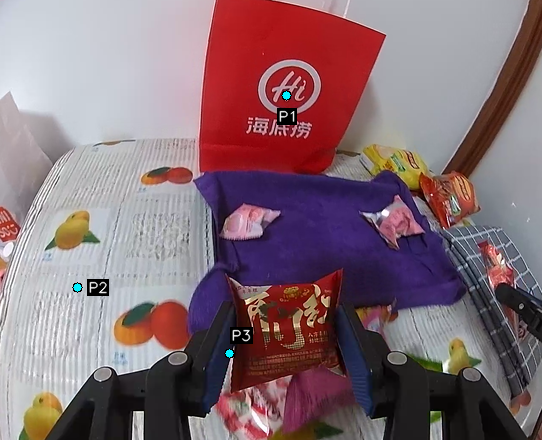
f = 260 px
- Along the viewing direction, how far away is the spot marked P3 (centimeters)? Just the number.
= 9.1
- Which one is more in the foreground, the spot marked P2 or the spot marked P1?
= spot marked P2
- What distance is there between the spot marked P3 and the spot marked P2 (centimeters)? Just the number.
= 24.1
